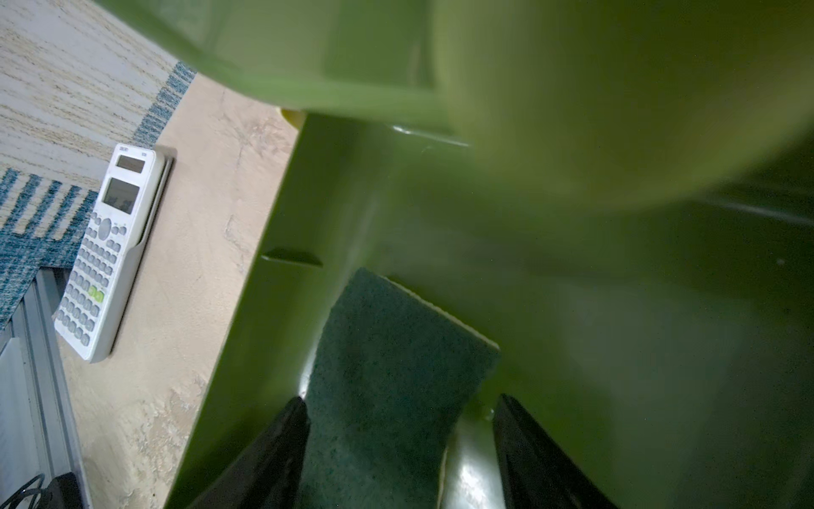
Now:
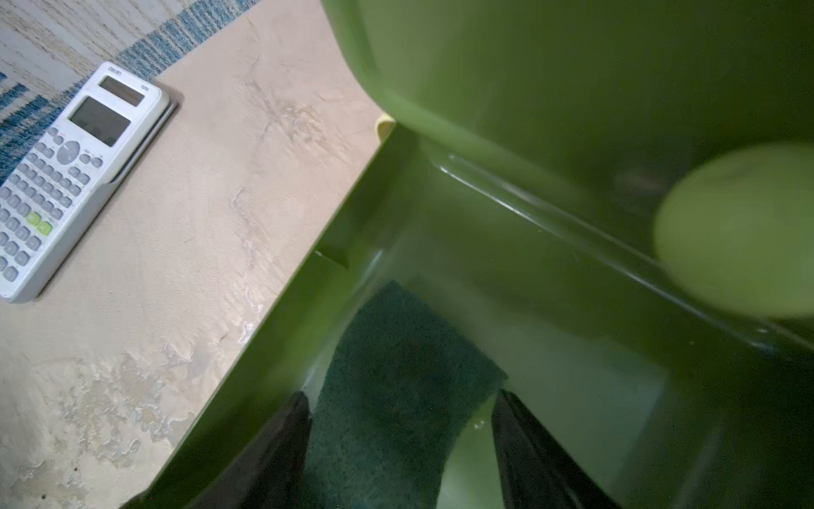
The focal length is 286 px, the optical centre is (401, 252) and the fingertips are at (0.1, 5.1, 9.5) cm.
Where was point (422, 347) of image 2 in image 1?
[395, 336]
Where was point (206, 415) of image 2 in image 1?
[198, 435]
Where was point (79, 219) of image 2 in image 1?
[121, 282]
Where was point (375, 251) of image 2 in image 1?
[349, 240]
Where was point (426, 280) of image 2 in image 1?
[403, 257]
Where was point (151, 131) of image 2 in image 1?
[157, 190]
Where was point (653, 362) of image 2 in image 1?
[723, 295]
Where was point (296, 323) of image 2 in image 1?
[275, 332]
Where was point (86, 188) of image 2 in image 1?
[119, 255]
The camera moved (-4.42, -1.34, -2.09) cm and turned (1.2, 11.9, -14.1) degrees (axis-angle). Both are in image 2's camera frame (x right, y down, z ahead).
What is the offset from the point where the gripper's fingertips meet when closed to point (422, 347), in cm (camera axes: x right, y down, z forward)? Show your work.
In image 1: (395, 336)
Lens distortion: small
Corrected for the turn = (395, 336) rotated by (-1.2, -11.9, 14.1) degrees = (313, 334)
Shift in x = 313 − 422 = -109 px
Pixels from centre = 313 − 401 = -88 px
Depth = (focal length × move right − pixels from centre × move ahead) / shift = (286 × (-4.42) − (-88) × (-2.09)) / (-109) = (-1264.12 − 183.92) / (-109) = -1448.04 / (-109) = 13.3 cm
Right of the camera ≈ 1.0 cm
Down from the camera ≈ 4.1 cm
From the fingertips = (right, down, depth) − fingertips = (1.0, 4.1, 13.3) − (0.1, 5.1, 9.5) = (0.9, -1.0, 3.8) cm
Would closing now pinch that exact spot? no
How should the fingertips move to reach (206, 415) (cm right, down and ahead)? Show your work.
In image 1: (198, 435)
Lens distortion: small
Corrected for the turn = (198, 435) rotated by (-1.2, -11.9, 14.1) degrees = (34, 409)
Shift in x = 34 − 206 = -172 px
Pixels from centre = 34 − 401 = -367 px
Depth = (focal length × move right − pixels from centre × move ahead) / shift = (286 × (-4.42) − (-367) × (-2.09)) / (-172) = (-1264.12 − 767.03) / (-172) = -2031.15 / (-172) = 11.8 cm
Right of the camera ≈ -8.1 cm
Down from the camera ≈ 6.3 cm
From the fingertips = (right, down, depth) − fingertips = (-8.1, 6.3, 11.8) − (0.1, 5.1, 9.5) = (-8.2, 1.2, 2.3) cm
Would closing now pinch that exact spot? no
